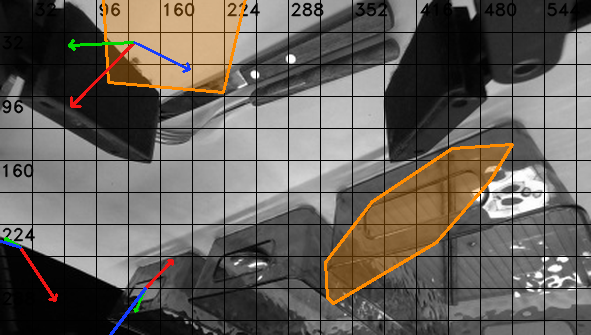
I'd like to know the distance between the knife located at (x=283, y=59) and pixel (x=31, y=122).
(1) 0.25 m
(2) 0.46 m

1

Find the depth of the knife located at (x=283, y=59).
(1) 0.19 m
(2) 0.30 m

1

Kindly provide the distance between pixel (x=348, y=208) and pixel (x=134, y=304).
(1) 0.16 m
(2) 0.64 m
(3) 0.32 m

3

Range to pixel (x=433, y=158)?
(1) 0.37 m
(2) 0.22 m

2

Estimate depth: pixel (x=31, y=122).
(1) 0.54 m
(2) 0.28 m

2

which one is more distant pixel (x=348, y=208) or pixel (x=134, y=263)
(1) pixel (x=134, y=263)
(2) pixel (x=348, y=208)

1

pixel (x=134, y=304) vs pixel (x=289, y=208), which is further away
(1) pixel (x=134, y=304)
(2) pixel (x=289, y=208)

1

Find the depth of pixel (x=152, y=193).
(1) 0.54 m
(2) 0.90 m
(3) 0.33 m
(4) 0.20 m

3

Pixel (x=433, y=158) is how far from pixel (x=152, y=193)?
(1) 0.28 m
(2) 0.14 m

1

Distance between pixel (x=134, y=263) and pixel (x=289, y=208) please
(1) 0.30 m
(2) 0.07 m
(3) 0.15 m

1

